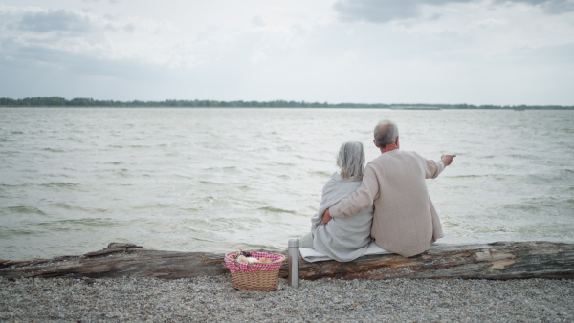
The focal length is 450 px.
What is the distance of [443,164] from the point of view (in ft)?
16.9

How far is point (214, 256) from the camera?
17.3 feet

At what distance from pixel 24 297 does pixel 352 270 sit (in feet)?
11.0

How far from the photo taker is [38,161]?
20453 millimetres

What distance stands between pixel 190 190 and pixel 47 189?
4.32 m

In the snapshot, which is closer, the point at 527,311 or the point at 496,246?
the point at 527,311

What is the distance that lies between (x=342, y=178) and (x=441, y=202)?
8.48 metres

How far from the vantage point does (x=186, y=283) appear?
4.92 metres

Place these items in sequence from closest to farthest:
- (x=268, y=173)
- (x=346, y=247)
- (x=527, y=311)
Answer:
(x=527, y=311) < (x=346, y=247) < (x=268, y=173)

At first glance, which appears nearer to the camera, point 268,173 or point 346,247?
point 346,247

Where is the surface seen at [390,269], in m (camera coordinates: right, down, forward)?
(1.15, 1.20, 5.00)

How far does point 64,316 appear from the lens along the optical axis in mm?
3961

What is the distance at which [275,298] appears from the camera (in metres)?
4.55

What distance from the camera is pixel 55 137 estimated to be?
35.2 metres

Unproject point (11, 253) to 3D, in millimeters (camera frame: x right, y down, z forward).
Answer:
(-4840, 1625, 7934)

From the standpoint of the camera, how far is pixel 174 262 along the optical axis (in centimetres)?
516

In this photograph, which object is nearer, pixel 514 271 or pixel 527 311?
pixel 527 311

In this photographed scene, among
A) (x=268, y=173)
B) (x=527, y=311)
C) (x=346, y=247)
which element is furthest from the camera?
(x=268, y=173)

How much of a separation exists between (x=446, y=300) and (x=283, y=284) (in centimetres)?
169

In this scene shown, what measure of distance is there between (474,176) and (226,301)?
47.2ft

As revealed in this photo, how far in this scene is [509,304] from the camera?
4332 millimetres

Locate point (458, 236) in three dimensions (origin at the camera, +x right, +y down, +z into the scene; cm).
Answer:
(341, 149, 895)

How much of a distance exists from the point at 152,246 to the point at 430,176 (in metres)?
5.49
